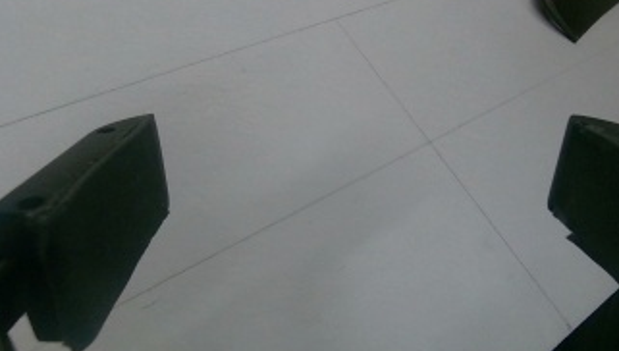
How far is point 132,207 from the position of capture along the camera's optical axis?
0.262ft

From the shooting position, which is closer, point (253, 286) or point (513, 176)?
point (253, 286)

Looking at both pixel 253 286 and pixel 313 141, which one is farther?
pixel 313 141

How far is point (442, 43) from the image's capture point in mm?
248

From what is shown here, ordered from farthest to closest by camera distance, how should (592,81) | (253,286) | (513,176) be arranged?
(592,81) > (513,176) > (253,286)

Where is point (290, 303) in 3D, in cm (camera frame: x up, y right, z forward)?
(-5.1, -0.7, 16.7)

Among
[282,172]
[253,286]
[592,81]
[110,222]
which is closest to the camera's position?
[110,222]

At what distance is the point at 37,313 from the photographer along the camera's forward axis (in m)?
0.06

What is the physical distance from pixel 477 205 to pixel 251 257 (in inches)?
4.39

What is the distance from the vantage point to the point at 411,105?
0.732 feet

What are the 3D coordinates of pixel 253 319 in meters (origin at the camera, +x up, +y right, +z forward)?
(-0.055, -0.021, 0.162)

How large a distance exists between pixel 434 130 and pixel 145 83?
0.15 metres

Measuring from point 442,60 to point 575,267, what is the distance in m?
0.13

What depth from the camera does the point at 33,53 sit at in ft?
0.65

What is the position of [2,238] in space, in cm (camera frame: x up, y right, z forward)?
(-0.9, -4.3, 6.0)

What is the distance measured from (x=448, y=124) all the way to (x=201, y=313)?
15.3 cm

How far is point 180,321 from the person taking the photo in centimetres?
15.8

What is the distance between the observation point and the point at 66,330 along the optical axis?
0.213 feet

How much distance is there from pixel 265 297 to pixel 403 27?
6.94 inches

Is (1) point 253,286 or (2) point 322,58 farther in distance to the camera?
(2) point 322,58

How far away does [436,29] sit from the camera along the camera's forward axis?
252 millimetres

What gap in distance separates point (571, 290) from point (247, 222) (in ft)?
0.50

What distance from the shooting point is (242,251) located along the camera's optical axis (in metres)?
0.17
